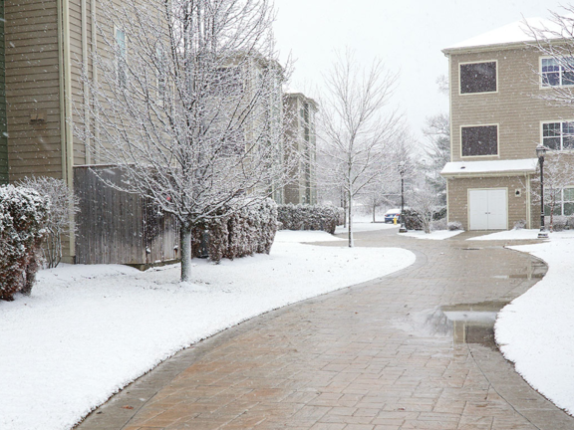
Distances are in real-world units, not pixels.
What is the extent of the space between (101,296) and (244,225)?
5522mm

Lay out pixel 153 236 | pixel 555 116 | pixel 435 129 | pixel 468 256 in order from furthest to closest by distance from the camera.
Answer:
pixel 435 129
pixel 555 116
pixel 468 256
pixel 153 236

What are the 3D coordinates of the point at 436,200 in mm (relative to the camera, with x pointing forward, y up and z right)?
(47208, 1139, 11818)

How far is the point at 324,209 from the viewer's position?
29816mm

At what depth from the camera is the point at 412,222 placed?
1327 inches

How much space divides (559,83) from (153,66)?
24.9 meters

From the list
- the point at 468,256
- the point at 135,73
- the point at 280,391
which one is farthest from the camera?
the point at 468,256

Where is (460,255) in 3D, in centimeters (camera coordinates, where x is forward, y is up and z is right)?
(1696, -114, 492)

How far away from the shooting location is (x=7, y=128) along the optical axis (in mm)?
13364

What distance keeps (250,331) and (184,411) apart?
9.29 ft

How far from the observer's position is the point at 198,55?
9779mm

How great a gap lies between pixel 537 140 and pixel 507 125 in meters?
1.62

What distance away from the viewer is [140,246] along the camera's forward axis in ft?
39.9

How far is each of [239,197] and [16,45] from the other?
6.66m

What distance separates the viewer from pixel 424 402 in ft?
15.0

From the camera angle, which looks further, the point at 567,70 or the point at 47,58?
the point at 47,58

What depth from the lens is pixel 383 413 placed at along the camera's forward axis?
4341 millimetres

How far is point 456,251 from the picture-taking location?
18384mm

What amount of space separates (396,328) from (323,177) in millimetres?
20317

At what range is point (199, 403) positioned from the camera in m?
4.64

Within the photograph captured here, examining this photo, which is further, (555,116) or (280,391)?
(555,116)

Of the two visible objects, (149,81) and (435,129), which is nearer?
(149,81)

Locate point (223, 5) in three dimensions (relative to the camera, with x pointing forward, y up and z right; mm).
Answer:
(9834, 3446, -1040)
